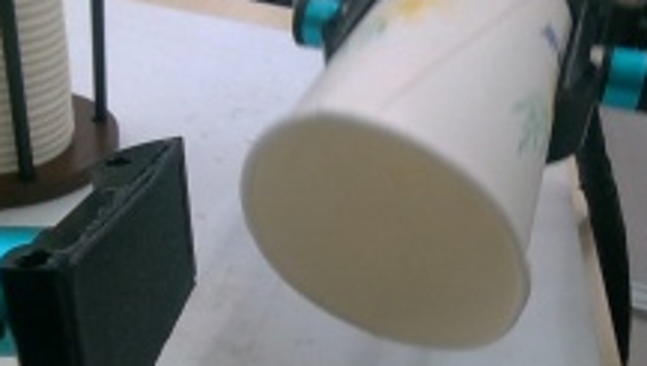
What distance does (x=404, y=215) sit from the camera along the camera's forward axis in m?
0.121

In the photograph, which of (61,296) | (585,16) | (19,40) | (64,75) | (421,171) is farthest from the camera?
(64,75)

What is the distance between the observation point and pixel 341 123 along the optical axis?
11.5cm

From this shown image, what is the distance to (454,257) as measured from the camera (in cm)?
12.2

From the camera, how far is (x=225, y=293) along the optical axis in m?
0.283

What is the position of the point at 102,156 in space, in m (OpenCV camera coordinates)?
(-0.115, -0.014, 0.349)

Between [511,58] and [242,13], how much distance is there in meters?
0.492

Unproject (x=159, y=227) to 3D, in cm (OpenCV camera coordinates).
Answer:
(-2.3, 0.6, 9.3)

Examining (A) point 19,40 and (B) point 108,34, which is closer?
(A) point 19,40

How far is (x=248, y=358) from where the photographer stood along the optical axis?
254 mm

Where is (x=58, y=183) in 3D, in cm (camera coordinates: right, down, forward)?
(-12.8, 0.0, 32.3)

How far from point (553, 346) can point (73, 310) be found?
24.6 centimetres

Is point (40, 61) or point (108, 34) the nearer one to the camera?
point (40, 61)

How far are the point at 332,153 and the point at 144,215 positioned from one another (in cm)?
4.2

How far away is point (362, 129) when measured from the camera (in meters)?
0.114

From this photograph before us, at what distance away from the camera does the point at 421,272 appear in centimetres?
12.8

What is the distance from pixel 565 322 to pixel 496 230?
198 millimetres

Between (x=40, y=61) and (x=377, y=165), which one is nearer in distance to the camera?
(x=377, y=165)

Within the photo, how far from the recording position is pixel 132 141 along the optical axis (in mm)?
381

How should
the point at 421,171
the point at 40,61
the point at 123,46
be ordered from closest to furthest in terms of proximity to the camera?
the point at 421,171
the point at 40,61
the point at 123,46

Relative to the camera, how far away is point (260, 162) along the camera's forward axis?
12.9 centimetres

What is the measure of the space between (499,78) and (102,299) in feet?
0.285

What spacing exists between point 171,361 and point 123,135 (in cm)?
17.7
